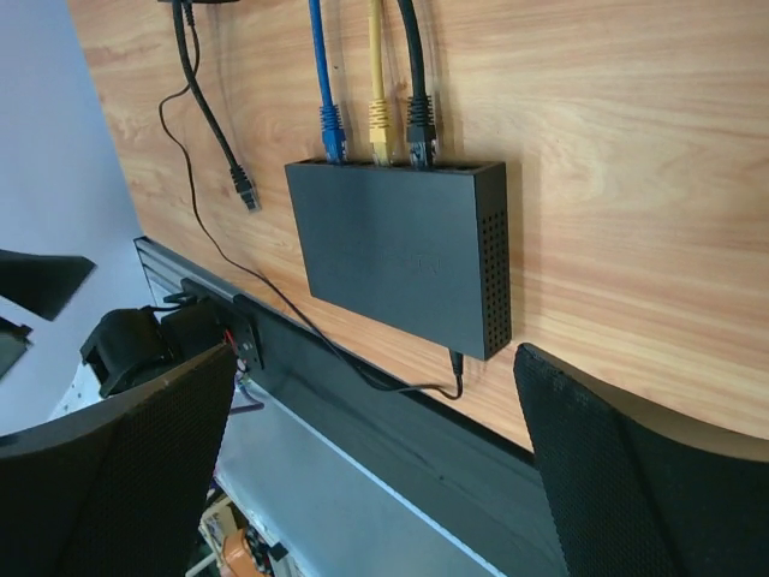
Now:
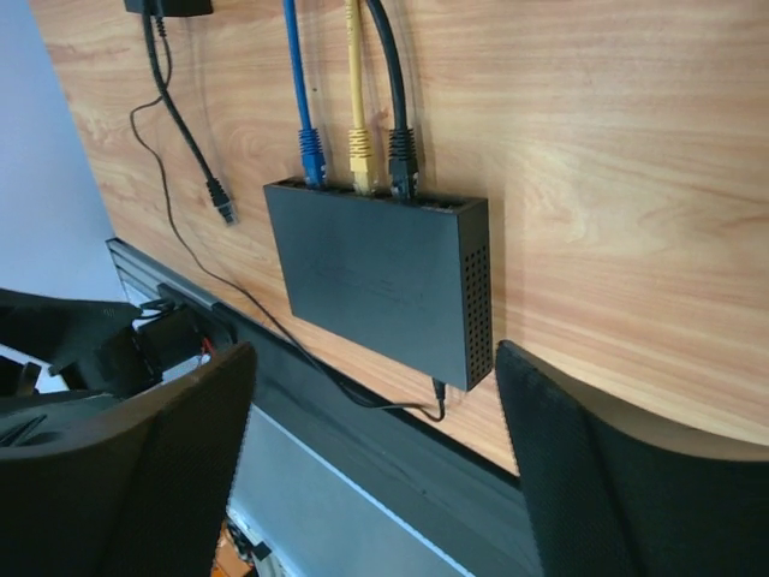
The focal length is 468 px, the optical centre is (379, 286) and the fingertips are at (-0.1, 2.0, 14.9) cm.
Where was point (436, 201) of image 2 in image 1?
[454, 166]
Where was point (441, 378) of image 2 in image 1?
[458, 349]
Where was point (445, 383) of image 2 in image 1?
[462, 355]
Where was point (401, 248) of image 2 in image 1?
[419, 215]
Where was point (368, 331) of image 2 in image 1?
[385, 306]
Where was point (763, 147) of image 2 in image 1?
out of view
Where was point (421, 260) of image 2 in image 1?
[438, 226]
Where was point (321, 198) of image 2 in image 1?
[341, 172]
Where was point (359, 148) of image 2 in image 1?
[378, 118]
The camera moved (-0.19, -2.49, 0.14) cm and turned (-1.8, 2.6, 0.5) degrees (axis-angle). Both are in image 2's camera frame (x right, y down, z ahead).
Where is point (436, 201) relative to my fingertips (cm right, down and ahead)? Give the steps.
Same point in image 1: (454, 166)
Lens distortion: small
Corrected for the turn = (454, 166) rotated by (1.8, -2.6, -0.5) degrees = (432, 150)
Shift in y = 150 - 201 = -51 px
Pixels from centre = 150 - 286 = -136 px
Depth = (focal length * move down - pixels from centre * move ahead) / shift = (468 * (-2.49) - (-136) * 0.14) / (-51) = (-1165.32 - (-19.04)) / (-51) = -1146.28 / (-51) = 22.5 cm
Right of the camera = (x - centre x) * depth / focal length = (436 - 379) * 22.5 / 468 = 2.7 cm
Down from the camera = (y - centre y) * depth / focal length = (201 - 286) * 22.5 / 468 = -4.1 cm
Offset = (right, down, depth) - fingertips = (2.7, -4.1, 22.5) - (-0.1, 2.0, 14.9) = (2.8, -6.1, 7.6) cm
Would the fingertips close on that exact spot? no
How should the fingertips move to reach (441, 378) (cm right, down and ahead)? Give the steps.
Same point in image 1: (458, 349)
Lens distortion: small
Corrected for the turn = (458, 349) rotated by (1.8, -2.6, -0.5) degrees = (437, 333)
Shift in y = 333 - 378 = -45 px
Pixels from centre = 333 - 286 = 47 px
Depth = (focal length * move down - pixels from centre * move ahead) / shift = (468 * (-2.49) - 47 * 0.14) / (-45) = (-1165.32 - 6.58) / (-45) = -1171.9 / (-45) = 26.0 cm
Right of the camera = (x - centre x) * depth / focal length = (441 - 379) * 26.0 / 468 = 3.4 cm
Down from the camera = (y - centre y) * depth / focal length = (378 - 286) * 26.0 / 468 = 5.1 cm
Offset = (right, down, depth) - fingertips = (3.4, 5.1, 26.0) - (-0.1, 2.0, 14.9) = (3.5, 3.1, 11.1) cm
Would the fingertips close on that exact spot? no
